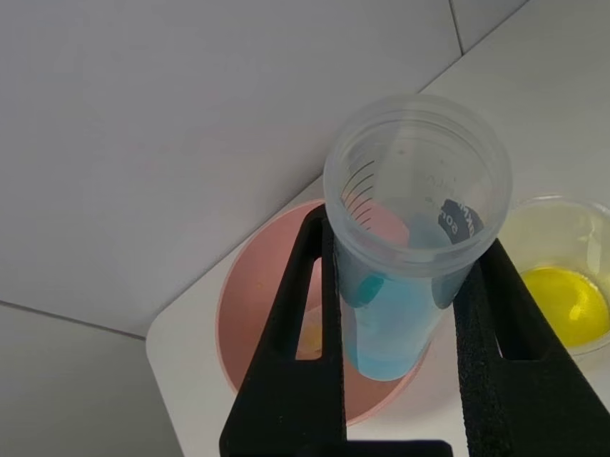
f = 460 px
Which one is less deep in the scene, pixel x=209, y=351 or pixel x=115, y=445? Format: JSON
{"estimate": "pixel x=209, y=351"}
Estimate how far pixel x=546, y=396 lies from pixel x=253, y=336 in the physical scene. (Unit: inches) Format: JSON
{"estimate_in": 11.0}
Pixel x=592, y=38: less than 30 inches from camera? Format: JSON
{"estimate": true}
